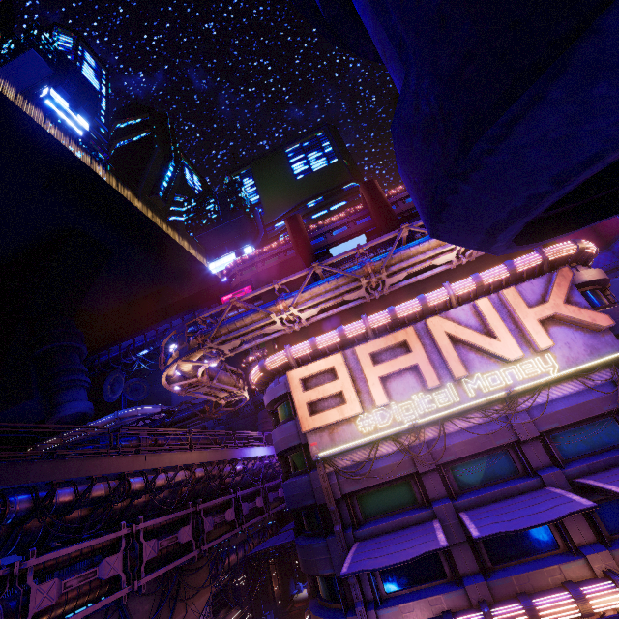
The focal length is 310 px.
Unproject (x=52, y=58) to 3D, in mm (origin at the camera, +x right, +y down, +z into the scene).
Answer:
(-55952, -54688, 67438)

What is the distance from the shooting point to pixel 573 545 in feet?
43.8

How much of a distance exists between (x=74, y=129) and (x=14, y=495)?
8647 centimetres

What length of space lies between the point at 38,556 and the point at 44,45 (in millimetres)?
97781

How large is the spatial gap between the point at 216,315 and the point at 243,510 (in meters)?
36.2

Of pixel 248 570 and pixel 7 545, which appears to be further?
pixel 248 570

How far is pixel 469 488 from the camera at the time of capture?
49.5 feet

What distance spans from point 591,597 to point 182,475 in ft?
62.7

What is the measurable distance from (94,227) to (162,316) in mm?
22082

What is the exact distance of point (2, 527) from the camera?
10.5 metres

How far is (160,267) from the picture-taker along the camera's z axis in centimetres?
7538

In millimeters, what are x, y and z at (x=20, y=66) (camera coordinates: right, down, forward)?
(-61332, -51675, 65750)

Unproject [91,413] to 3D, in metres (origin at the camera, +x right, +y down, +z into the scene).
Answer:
(-34.24, 16.32, 48.59)

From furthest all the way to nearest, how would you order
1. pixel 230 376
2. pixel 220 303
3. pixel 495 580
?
pixel 220 303
pixel 230 376
pixel 495 580

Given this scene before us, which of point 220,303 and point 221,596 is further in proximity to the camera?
point 220,303

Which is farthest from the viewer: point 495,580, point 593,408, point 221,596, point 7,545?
point 221,596

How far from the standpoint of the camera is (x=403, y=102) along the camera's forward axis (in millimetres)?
1386

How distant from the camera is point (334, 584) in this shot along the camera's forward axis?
1551 centimetres

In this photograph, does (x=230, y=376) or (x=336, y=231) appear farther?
(x=336, y=231)

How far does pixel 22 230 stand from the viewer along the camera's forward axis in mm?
56000

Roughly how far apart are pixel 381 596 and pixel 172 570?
435 inches

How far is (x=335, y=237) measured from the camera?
60.0 meters

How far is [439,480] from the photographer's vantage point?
608 inches
